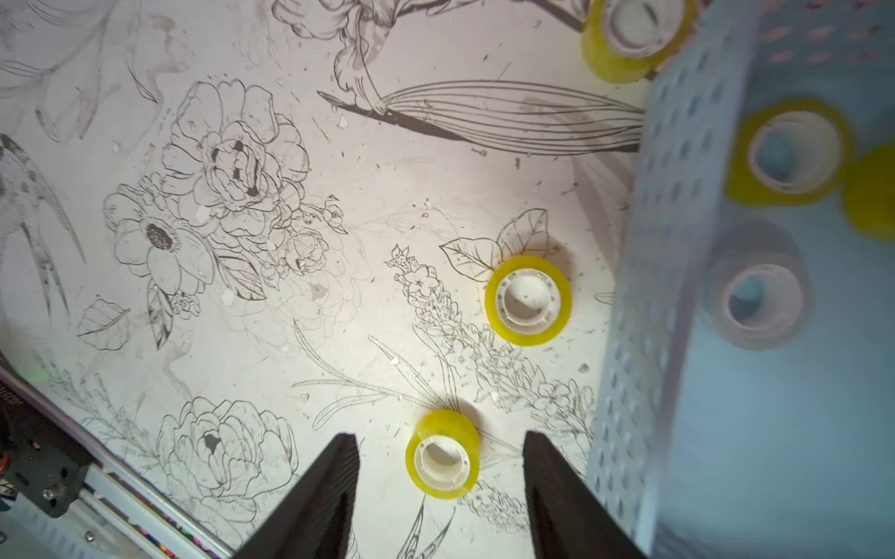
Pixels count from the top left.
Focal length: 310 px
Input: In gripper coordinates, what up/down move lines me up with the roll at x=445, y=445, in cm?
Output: 11 centimeters down.
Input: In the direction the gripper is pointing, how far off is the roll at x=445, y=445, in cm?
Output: About 8 centimeters.
